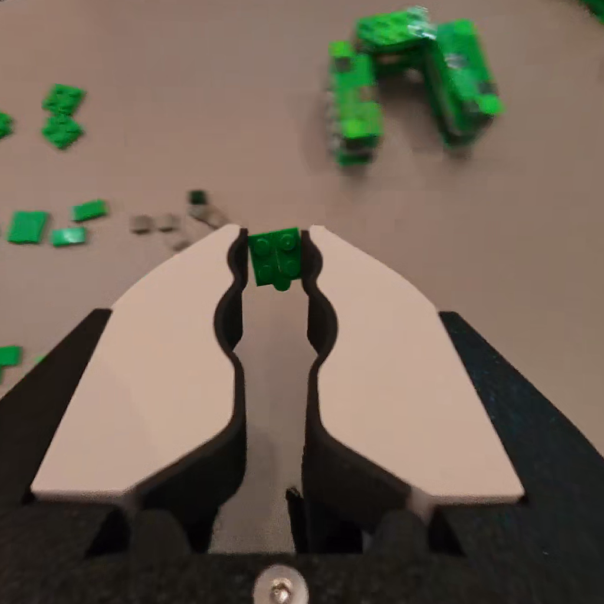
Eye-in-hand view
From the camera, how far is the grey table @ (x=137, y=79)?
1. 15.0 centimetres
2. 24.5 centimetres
2
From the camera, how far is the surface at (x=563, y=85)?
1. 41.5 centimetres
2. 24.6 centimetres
2
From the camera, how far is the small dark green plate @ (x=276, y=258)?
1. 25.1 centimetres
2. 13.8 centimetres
2
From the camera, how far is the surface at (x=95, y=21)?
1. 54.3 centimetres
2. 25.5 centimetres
2
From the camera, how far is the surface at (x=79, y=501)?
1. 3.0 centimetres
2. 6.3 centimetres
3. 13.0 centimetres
2
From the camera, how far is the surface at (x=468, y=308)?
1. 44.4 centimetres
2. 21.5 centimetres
2
